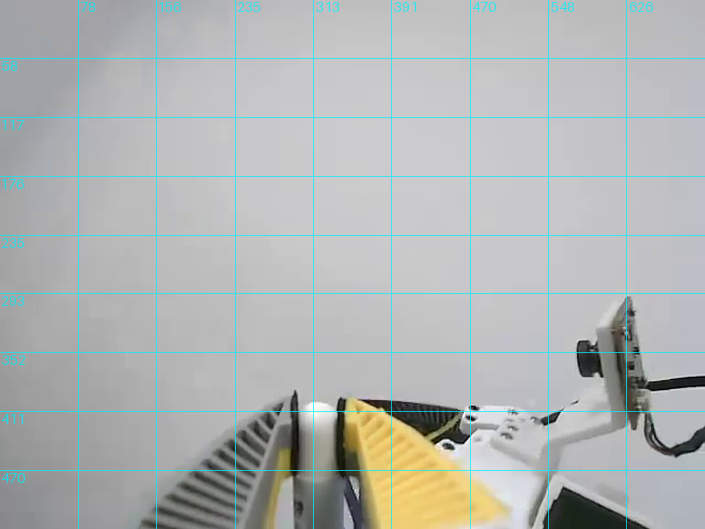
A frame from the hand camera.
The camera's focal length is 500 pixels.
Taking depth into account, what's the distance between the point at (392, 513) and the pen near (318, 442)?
40 mm.
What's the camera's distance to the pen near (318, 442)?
121 mm.
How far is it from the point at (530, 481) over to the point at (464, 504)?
171 mm.
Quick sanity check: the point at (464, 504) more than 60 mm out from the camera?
Yes.
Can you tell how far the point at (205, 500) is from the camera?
87 mm.
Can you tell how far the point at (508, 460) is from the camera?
236 mm.
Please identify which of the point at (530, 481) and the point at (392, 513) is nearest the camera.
The point at (392, 513).
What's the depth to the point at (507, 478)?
229 mm.
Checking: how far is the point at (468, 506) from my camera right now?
83 mm.
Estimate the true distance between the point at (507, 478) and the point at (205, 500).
182 mm.
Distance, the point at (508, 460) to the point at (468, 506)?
172 mm.
